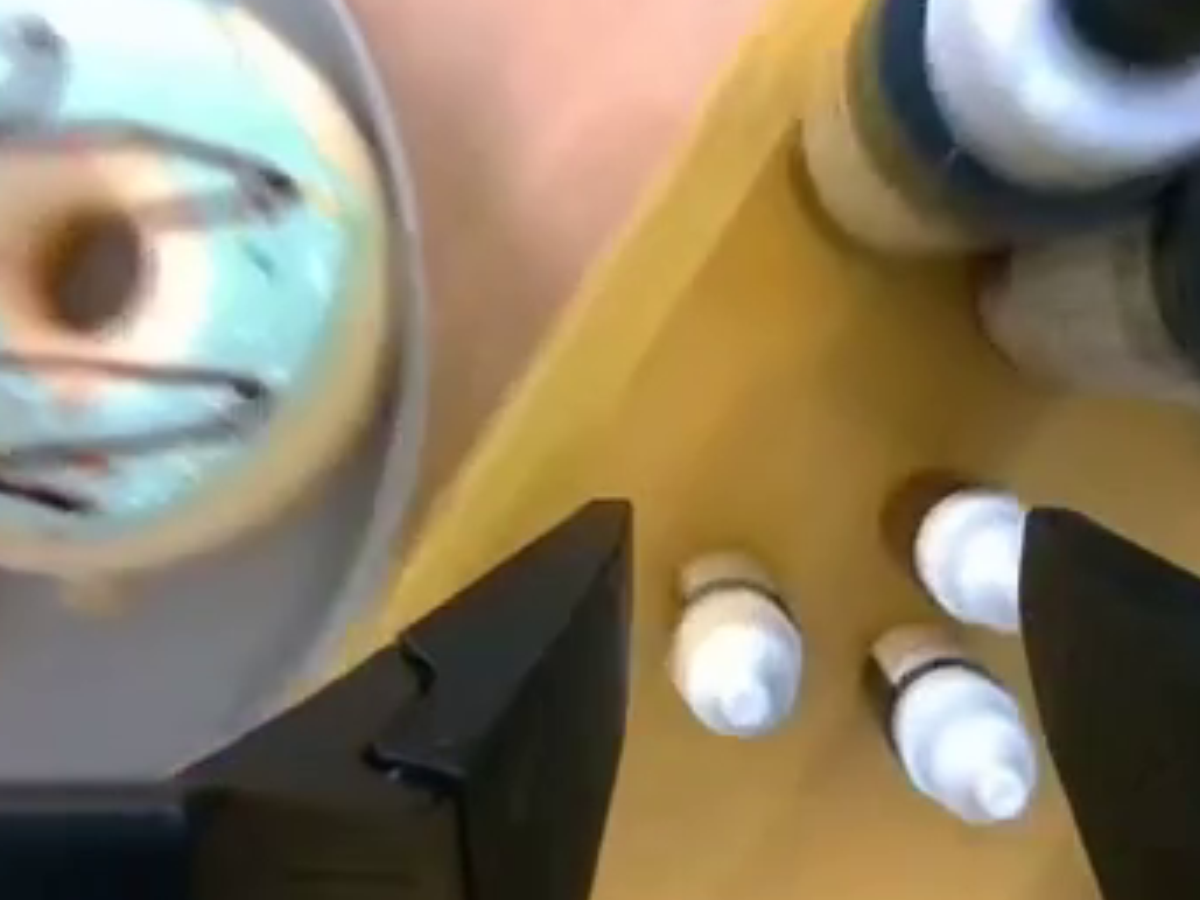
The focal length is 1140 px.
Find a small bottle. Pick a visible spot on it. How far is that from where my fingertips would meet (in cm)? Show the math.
Where the fingertips would meet: at (852, 566), depth: about 11.0 cm
Small bottle: at (732, 656), depth: about 14.3 cm
Ahead = object depth - fingertip depth = 14.3 - 11.0 = 3.3 cm
Right of the fingertips: about -1.2 cm
Down from the fingertips: about 1.7 cm
Straight-line distance = sqrt(ahead^2 + right^2 + down^2) = sqrt(3.3^2 + (-1.2)^2 + 1.7^2) = 3.9 cm
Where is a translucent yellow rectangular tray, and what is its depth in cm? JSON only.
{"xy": [764, 372], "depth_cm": 18.4}
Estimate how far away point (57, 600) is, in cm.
17.2
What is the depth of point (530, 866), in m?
0.071
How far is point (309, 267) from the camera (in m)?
0.148
